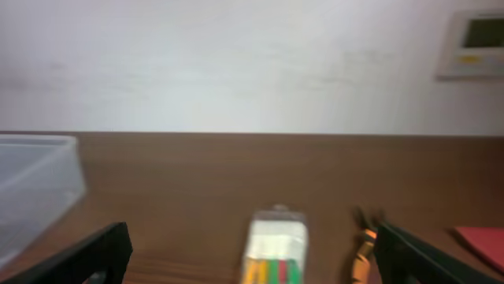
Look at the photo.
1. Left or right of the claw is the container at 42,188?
The answer is left.
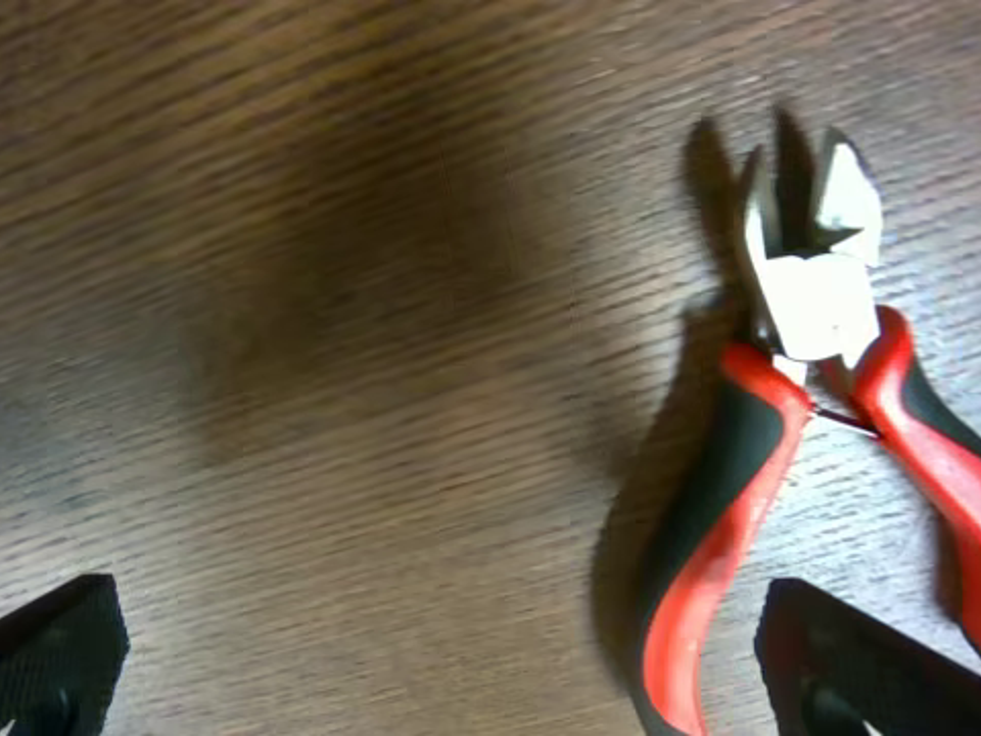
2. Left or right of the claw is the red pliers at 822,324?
The answer is right.
